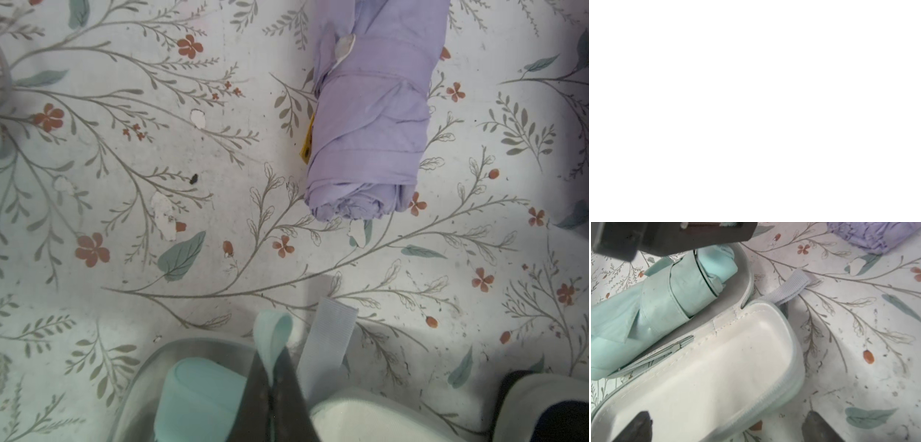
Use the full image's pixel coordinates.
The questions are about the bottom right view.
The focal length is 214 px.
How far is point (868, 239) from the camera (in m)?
0.153
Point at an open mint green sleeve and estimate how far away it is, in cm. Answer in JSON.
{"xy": [709, 377], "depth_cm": 16.5}
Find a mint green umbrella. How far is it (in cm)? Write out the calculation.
Position in the image: (636, 322)
Edge pixels: (634, 284), (666, 334)
Apparent size = √((666 − 634)² + (334 − 284)²) = 59 px
Real size ≈ 5.0 cm
Depth = focal length × real size ÷ apparent size = 214 × 5.0 ÷ 59 = 18.1 cm
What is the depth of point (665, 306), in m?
0.176
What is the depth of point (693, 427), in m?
0.154
